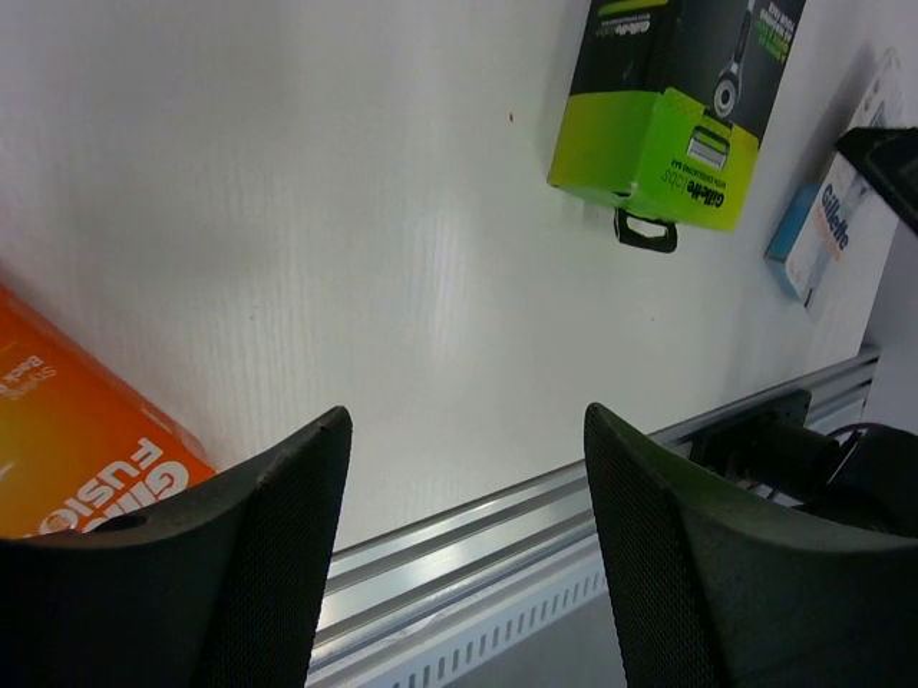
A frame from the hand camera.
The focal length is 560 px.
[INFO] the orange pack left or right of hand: left
